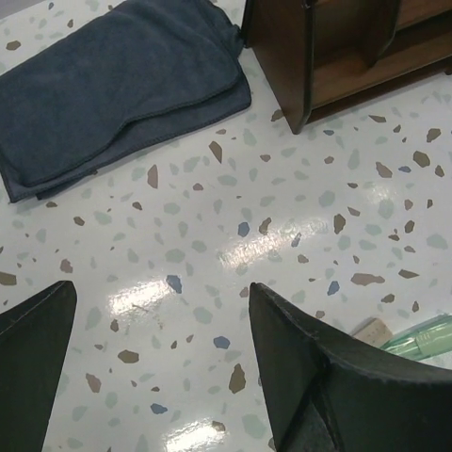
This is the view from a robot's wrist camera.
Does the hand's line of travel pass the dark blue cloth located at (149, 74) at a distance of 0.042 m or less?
No
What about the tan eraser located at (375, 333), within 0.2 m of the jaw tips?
No
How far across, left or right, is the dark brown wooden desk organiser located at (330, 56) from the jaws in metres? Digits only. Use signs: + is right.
+0.158
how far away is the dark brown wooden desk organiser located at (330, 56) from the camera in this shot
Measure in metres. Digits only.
0.359
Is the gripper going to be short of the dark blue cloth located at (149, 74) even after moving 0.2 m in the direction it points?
Yes
